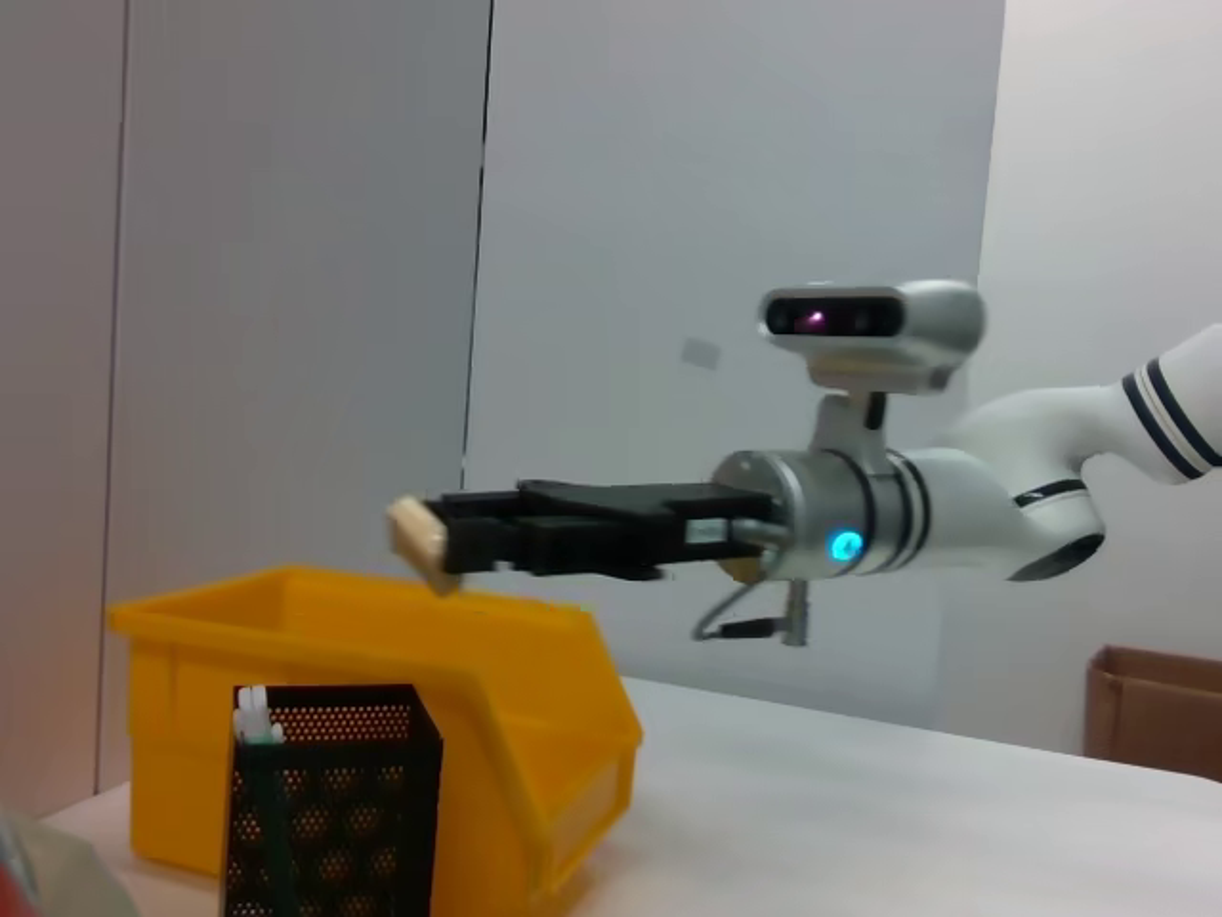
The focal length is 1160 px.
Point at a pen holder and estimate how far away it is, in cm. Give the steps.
Pixel: (335, 805)
Opposite edges: (228, 800), (438, 800)
Apparent size = 438 - 228 = 210 px
Physical size ≈ 7.1 cm
Depth = focal length × physical size / apparent size = 1160 × 7.1 / 210 = 39.2 cm
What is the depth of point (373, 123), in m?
0.817
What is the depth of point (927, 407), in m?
0.876
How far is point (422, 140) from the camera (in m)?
0.882
